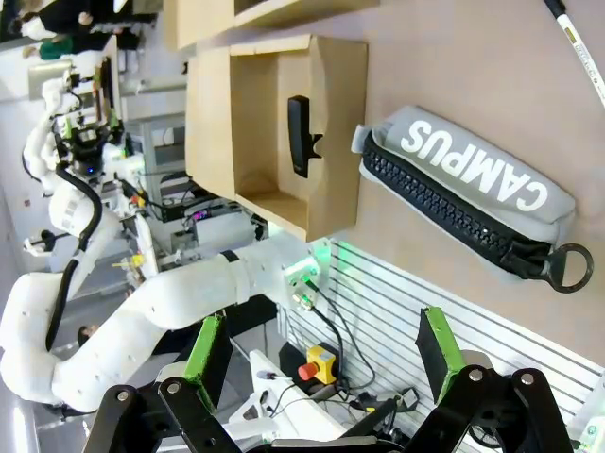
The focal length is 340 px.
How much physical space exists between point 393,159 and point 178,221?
2.043 metres

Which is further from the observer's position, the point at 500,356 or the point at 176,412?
the point at 500,356

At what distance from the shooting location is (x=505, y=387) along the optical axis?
85 millimetres

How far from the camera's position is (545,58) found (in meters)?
0.214

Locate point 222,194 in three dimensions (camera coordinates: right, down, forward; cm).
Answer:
(-13.4, -6.6, 56.2)

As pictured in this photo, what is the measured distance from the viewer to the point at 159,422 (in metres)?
0.089

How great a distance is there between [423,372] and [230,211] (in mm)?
1797

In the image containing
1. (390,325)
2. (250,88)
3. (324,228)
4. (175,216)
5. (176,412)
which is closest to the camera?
(176,412)

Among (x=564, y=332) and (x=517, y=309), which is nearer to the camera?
(x=564, y=332)

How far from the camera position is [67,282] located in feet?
2.015

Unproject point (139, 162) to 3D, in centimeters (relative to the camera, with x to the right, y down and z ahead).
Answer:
(-96.7, -42.3, 185.6)

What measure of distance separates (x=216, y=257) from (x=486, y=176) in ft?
1.808

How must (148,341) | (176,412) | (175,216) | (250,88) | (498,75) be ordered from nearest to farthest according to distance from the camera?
(176,412), (498,75), (250,88), (148,341), (175,216)

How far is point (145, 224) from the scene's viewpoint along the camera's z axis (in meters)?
2.011

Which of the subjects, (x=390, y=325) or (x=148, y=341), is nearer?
(x=148, y=341)

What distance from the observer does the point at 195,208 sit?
2173 mm

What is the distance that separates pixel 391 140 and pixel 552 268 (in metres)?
0.192

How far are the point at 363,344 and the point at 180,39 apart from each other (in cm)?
73.3

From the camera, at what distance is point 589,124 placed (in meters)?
0.203

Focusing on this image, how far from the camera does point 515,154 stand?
269 mm

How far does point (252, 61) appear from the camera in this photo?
46.7 centimetres

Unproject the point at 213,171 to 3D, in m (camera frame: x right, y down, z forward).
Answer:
(-0.153, -0.107, 0.568)

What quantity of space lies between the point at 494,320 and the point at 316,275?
1.323ft
